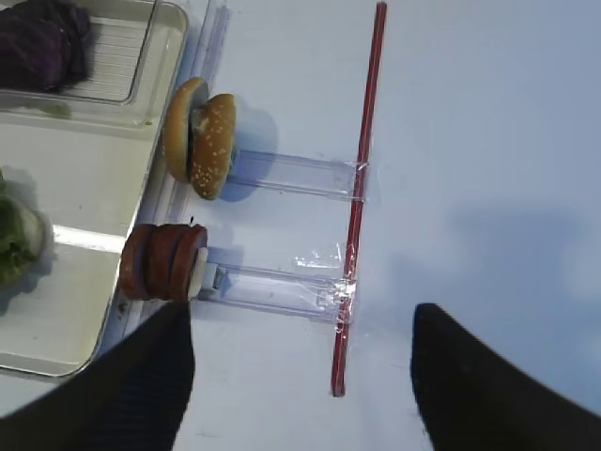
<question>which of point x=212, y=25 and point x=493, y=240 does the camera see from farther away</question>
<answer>Point x=212, y=25.</answer>
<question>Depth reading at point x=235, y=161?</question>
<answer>428 mm.</answer>
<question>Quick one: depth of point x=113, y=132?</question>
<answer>448 mm.</answer>
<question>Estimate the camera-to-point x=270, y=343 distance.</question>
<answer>390 mm.</answer>
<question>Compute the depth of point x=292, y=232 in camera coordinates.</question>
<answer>420 mm.</answer>
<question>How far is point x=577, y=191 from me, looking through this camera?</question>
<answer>434 mm.</answer>
